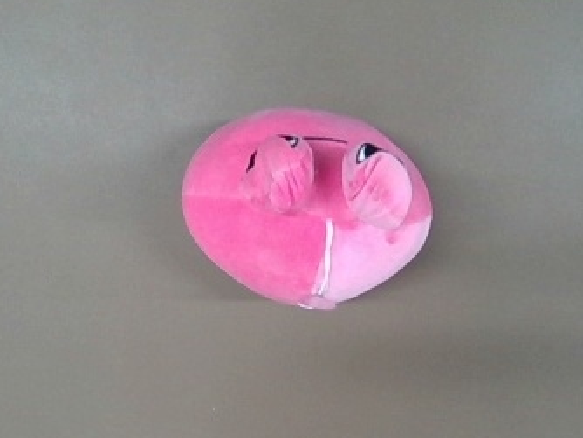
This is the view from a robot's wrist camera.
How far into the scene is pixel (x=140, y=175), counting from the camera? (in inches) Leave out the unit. 23.3
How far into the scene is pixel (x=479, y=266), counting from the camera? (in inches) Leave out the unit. 23.9
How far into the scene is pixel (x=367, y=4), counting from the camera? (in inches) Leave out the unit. 23.0
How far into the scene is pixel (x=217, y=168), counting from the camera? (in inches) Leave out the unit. 19.4
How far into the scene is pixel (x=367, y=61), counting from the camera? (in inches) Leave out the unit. 23.2
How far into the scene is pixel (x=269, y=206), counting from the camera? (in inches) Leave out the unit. 18.3
